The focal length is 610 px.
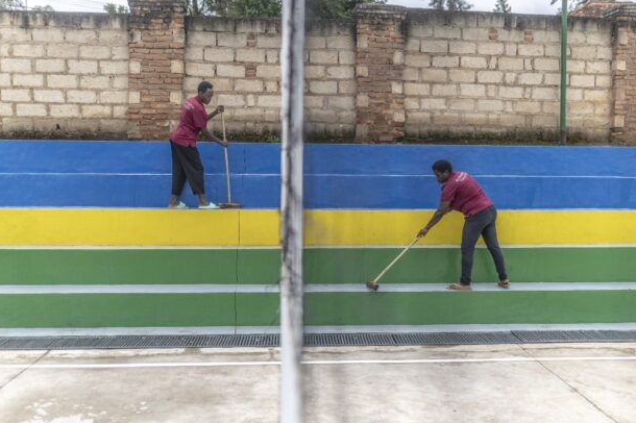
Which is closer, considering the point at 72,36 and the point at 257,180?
the point at 257,180

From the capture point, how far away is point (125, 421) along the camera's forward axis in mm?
3696

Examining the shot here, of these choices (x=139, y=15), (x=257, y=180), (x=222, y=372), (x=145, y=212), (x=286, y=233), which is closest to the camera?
(x=286, y=233)

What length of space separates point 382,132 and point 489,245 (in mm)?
4191

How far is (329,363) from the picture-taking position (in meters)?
1.91

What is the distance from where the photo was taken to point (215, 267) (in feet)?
18.8

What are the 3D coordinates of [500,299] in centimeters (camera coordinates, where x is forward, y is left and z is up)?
(575, -173, -83)

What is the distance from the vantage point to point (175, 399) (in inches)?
159

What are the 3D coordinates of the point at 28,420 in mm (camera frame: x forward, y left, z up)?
(3685, 1760, -1272)

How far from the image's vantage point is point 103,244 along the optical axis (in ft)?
19.1

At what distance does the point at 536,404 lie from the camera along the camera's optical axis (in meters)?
4.00

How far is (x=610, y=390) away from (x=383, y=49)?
6609 millimetres

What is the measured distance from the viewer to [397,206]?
7.13 m

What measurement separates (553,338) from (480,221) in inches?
48.9

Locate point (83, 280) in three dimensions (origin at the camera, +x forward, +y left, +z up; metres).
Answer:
(5.64, 2.18, -0.64)

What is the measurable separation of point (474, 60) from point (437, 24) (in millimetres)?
857

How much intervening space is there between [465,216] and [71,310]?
12.2 feet

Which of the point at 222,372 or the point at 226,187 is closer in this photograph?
the point at 222,372

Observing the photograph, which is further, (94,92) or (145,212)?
(94,92)

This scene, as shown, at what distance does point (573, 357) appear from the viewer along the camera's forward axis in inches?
197

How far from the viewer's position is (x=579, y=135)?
34.0 ft

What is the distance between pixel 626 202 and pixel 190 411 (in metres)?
5.95

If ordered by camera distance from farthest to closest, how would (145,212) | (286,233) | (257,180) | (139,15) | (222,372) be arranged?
(139,15), (257,180), (145,212), (222,372), (286,233)
